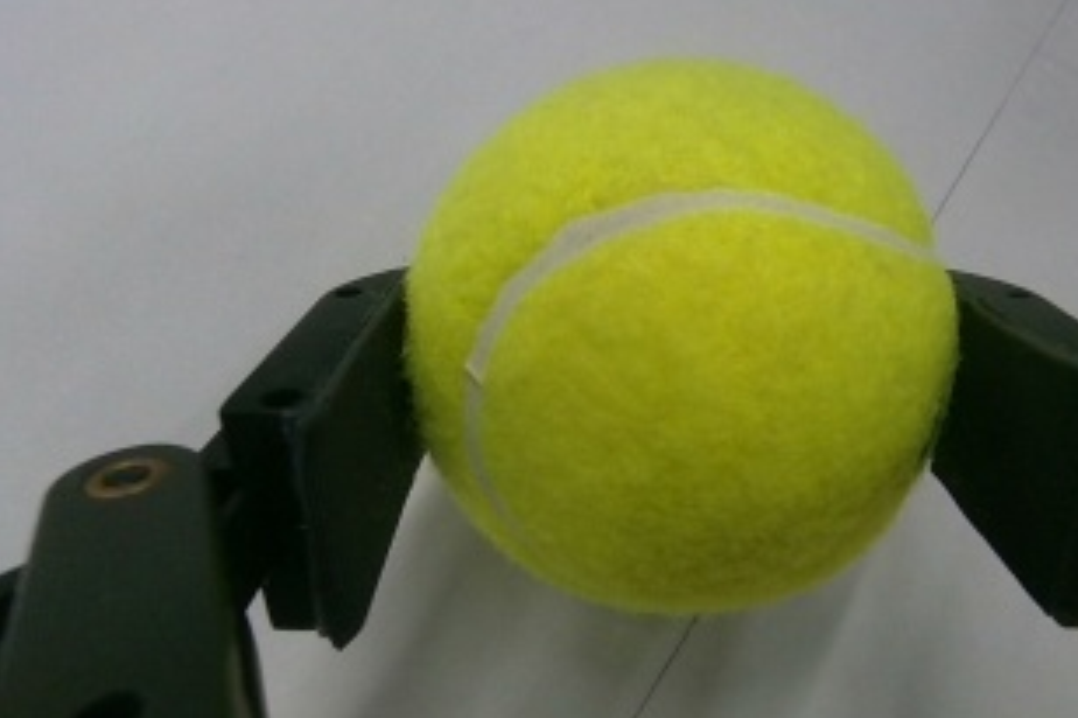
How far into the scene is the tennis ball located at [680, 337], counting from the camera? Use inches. 2.9 in
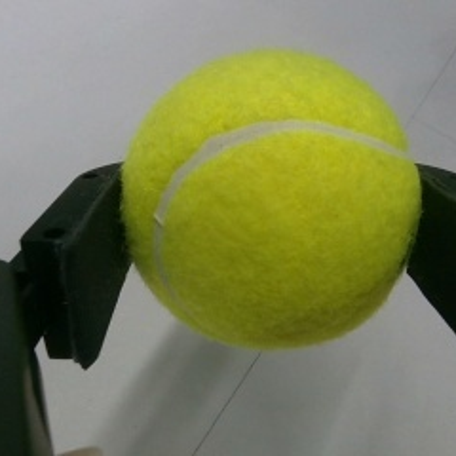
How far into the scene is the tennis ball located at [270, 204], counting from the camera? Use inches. 3.0 in
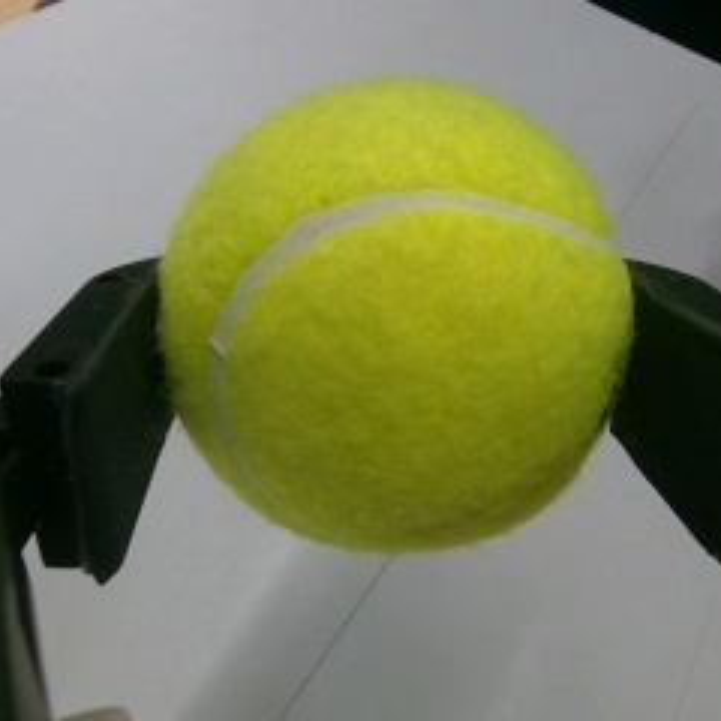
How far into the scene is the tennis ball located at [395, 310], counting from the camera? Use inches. 3.0 in
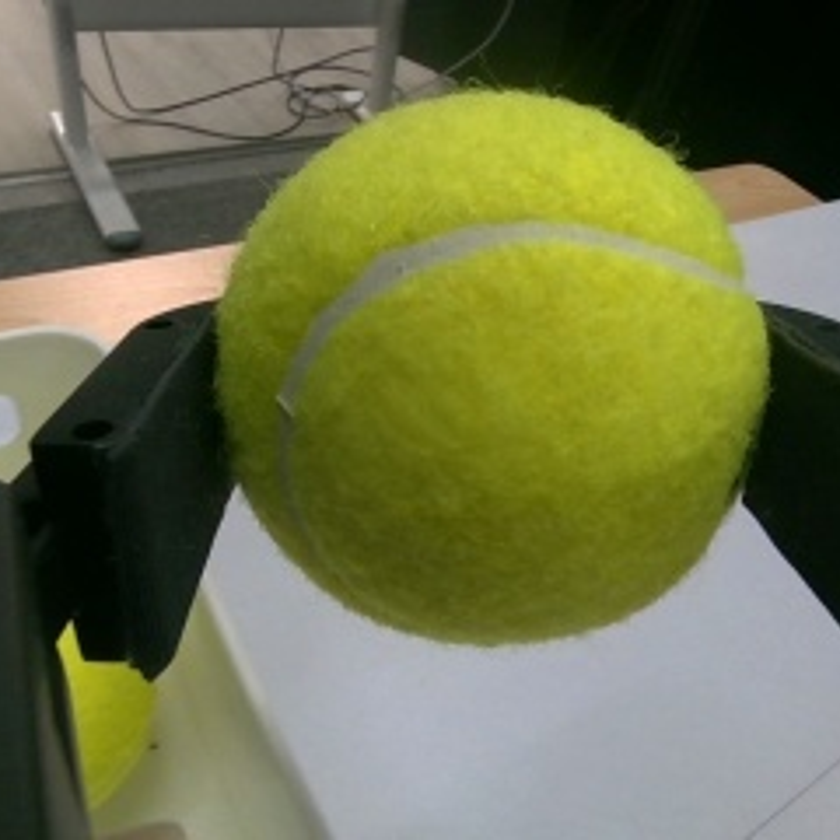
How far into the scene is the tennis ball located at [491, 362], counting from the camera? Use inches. 3.0 in
